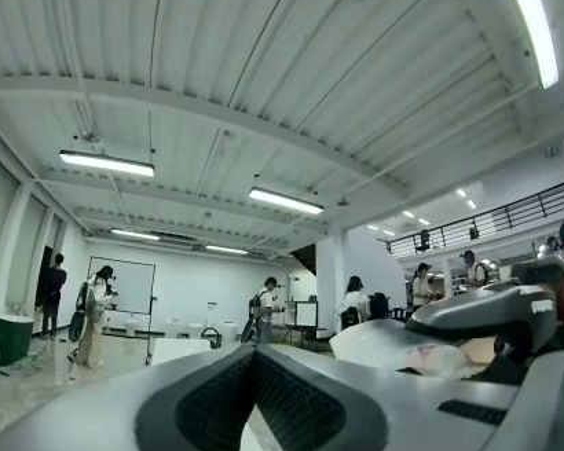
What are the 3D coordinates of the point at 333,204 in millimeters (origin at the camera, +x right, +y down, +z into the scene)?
(989, -413, 3997)

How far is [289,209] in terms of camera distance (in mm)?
4222

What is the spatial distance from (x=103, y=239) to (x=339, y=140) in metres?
5.864

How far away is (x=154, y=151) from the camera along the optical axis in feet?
7.889

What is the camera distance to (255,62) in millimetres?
1504

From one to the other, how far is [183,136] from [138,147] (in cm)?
69.9

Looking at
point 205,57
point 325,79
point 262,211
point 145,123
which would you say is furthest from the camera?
point 262,211

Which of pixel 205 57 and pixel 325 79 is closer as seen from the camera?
pixel 205 57

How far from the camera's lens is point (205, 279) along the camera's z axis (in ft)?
17.268

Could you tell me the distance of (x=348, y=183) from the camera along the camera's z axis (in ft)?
10.824

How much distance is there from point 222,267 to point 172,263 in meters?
1.374

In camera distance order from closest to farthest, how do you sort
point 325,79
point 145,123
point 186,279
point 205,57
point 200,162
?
point 205,57
point 325,79
point 145,123
point 200,162
point 186,279

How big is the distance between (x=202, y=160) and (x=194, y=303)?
12.801 ft

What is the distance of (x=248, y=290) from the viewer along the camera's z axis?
5.686 meters

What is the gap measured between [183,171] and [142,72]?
159.7 cm

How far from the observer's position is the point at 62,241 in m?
3.291

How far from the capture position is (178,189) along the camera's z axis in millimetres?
3347

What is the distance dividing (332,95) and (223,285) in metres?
5.068

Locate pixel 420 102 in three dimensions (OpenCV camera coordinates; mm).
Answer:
(1418, -1255, 1817)

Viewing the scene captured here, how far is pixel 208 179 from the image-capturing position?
312.0 centimetres

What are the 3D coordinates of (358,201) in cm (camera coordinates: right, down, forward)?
(142.5, -45.8, 385.3)

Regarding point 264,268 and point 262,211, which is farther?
point 264,268

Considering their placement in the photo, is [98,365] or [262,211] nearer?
[98,365]
